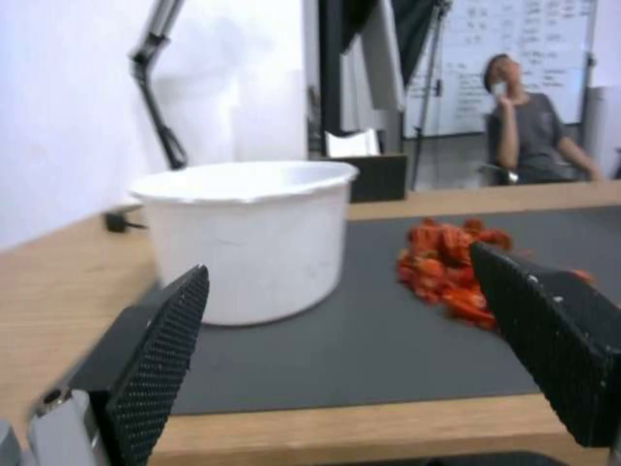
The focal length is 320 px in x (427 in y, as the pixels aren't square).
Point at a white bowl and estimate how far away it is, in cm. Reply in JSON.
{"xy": [252, 239], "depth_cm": 23.8}
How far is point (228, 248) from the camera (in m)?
0.239
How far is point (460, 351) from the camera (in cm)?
22.9
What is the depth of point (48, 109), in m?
0.740
